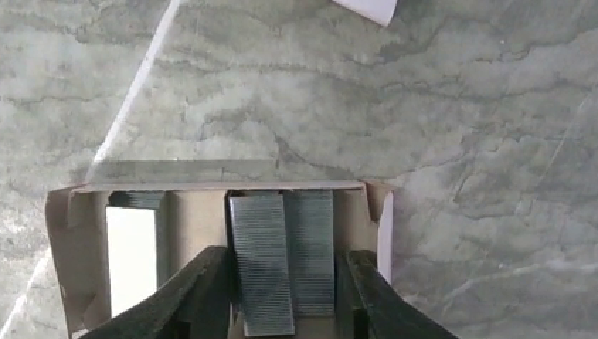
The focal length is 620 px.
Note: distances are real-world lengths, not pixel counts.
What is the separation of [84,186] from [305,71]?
0.060m

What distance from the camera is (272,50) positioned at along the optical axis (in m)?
0.138

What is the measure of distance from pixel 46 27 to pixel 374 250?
92 mm

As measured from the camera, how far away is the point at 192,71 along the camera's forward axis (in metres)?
0.140

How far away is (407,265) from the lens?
0.151 m

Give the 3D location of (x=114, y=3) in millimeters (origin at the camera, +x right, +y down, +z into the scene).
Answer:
(-41, -37, 137)

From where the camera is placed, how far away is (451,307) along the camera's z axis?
0.154 meters

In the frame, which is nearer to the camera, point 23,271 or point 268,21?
point 268,21

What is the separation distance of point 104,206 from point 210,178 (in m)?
0.027

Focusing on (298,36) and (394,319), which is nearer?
(394,319)

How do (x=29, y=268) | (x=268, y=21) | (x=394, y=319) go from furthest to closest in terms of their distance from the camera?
(x=29, y=268), (x=268, y=21), (x=394, y=319)

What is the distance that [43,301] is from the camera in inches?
6.31

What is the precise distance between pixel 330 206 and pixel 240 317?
37 millimetres

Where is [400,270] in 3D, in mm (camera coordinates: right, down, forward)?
(25, 25, 151)

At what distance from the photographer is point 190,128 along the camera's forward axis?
0.144 meters

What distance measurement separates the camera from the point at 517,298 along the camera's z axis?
15.2 centimetres

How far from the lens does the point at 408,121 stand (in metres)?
0.141

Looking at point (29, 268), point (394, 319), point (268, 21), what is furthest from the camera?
point (29, 268)

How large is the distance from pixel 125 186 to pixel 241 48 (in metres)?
0.043

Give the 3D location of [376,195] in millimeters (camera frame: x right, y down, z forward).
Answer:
(18, 6, 145)

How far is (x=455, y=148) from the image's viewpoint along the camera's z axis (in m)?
0.142

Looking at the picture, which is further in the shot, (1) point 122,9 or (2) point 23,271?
(2) point 23,271

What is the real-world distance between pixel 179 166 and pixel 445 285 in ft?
0.235
